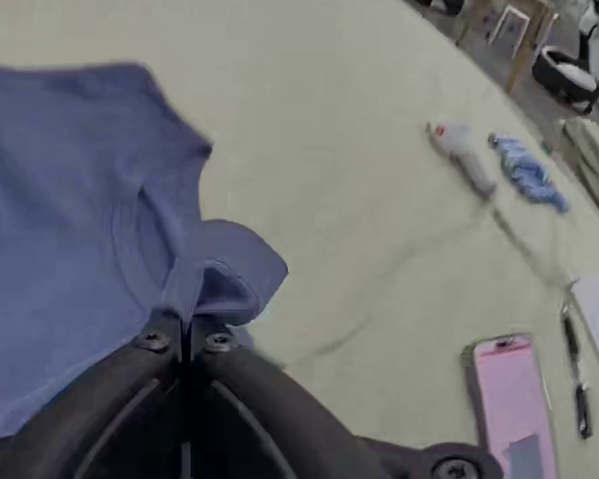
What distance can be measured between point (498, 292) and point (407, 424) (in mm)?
166

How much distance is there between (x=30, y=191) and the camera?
24.5cm

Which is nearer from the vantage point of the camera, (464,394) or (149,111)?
(464,394)

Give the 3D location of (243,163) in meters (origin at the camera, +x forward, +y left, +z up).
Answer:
(0.345, 0.050, 0.069)

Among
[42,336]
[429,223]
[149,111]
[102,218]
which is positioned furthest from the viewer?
[429,223]

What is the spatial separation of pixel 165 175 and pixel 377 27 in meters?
0.627

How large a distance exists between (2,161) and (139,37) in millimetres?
278

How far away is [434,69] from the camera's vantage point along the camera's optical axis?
2.160 ft

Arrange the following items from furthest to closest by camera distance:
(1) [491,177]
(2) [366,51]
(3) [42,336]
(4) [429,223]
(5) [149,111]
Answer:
(2) [366,51]
(1) [491,177]
(4) [429,223]
(5) [149,111]
(3) [42,336]

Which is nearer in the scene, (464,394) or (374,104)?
(464,394)

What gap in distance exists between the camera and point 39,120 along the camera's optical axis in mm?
278

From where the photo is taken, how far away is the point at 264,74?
0.455 m

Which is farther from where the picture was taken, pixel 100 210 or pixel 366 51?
pixel 366 51

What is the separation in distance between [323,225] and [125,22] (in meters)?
0.408

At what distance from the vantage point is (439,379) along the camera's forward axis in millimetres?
278

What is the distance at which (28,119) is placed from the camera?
27.4 centimetres

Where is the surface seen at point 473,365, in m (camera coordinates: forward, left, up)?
(0.291, -0.142, -0.103)

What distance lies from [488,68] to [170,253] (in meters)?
3.277

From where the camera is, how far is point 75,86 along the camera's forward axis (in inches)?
12.15

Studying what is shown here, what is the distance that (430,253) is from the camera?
1.157ft

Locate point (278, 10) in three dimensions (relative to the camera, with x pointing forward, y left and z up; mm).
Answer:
(623, 19, 412)

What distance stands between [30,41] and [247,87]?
290mm

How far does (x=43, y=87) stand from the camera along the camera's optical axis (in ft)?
0.968
